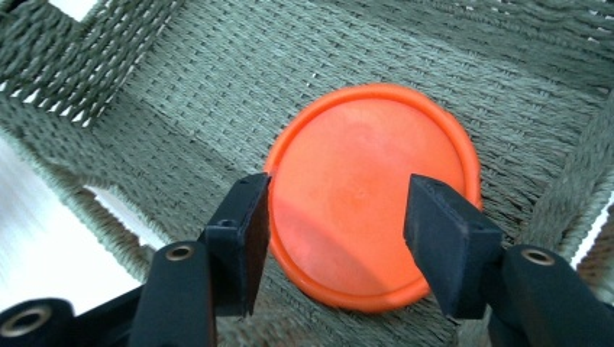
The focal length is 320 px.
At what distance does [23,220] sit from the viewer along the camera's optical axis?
1.113 ft

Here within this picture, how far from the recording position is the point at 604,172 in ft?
0.45

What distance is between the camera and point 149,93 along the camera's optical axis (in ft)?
1.05

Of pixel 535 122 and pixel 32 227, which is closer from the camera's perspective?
pixel 535 122

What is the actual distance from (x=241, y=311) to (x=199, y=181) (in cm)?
21.6

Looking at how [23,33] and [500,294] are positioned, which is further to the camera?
[23,33]

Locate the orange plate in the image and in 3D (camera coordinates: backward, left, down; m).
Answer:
(371, 191), at (-0.211, -0.043, 0.012)

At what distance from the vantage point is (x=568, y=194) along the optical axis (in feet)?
0.53

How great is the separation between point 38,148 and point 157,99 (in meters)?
0.14

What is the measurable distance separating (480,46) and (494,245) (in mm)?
211

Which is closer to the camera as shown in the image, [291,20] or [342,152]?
[342,152]

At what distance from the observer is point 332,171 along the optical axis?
0.22 meters

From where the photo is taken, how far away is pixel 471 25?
9.29 inches

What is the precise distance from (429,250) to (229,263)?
5.4cm

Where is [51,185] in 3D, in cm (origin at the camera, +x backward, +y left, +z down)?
(-16.4, 13.4, 0.7)

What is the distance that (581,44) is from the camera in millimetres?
205

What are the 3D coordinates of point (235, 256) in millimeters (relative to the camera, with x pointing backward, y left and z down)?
(-72, 16, 19)

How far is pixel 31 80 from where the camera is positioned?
26.4cm
